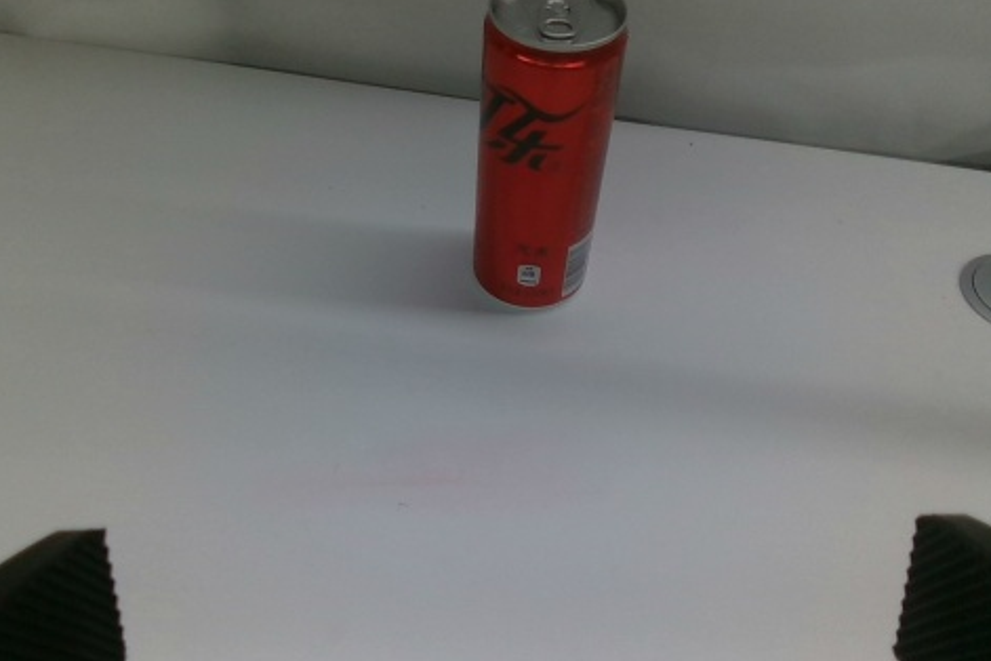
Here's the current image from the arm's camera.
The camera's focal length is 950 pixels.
How far sideways must you move the gripper to be aligned with the slim red can at pixel (556,11)? No need to be exact. Reply in plain English. -> Roughly 24 mm right for the slim red can at pixel (556,11).
Ignoring left-right and up-down, how far ahead of the fingers along the tool axis is the slim red can at pixel (556,11)? No need to be exact. Reply in plain English. -> About 291 mm, forward only.
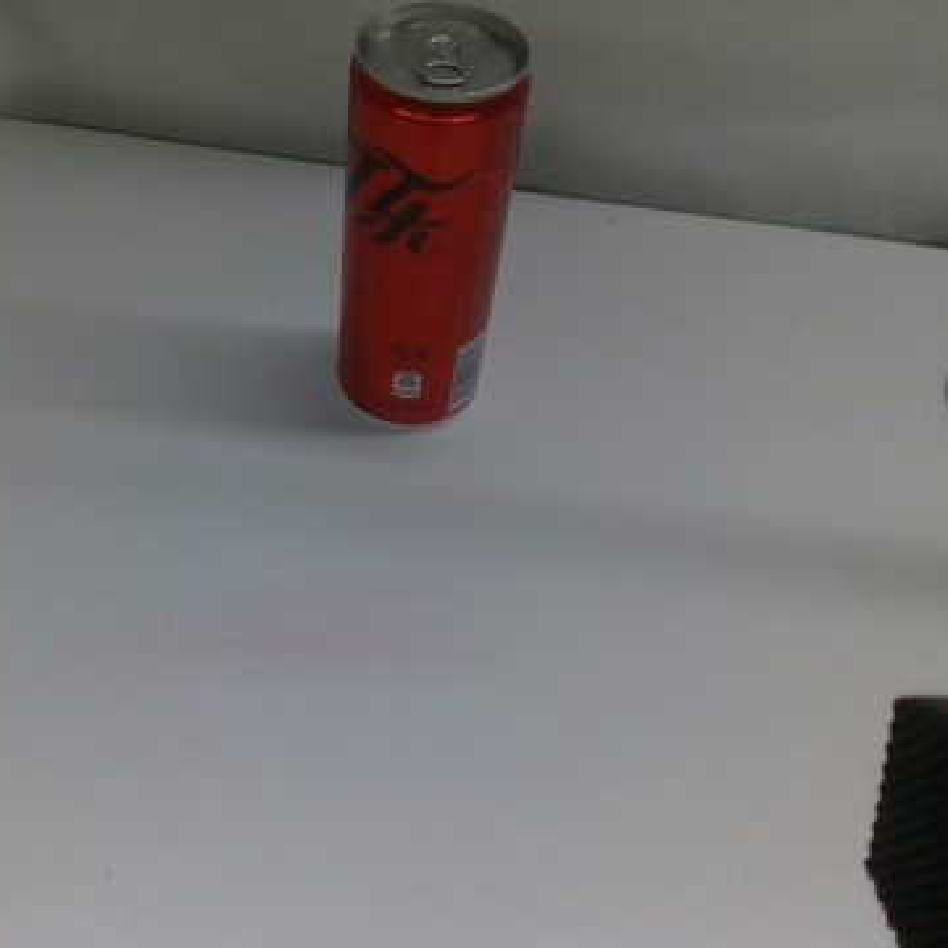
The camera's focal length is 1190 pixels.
How far sideways must you move the gripper to be aligned with the red can at pixel (438,75)? No need to be exact. Reply in plain English. -> Roughly 21 mm right for the red can at pixel (438,75).
Ignoring left-right and up-down, how far ahead of the fingers along the tool axis is the red can at pixel (438,75)? No need to be exact. Reply in plain English. -> About 278 mm, forward only.
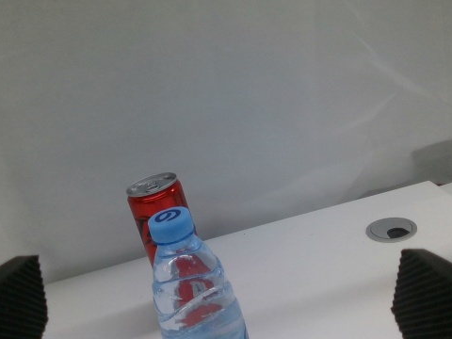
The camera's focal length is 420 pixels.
How far sideways must you move the gripper to be aligned with the blue cap at pixel (169,222)? No need to be exact. Reply in plain English. -> Roughly 30 mm left for the blue cap at pixel (169,222).
Ignoring left-right and up-down, how far ahead of the fingers along the tool axis is the blue cap at pixel (169,222)? No need to be exact. Reply in plain English. -> About 164 mm, forward only.
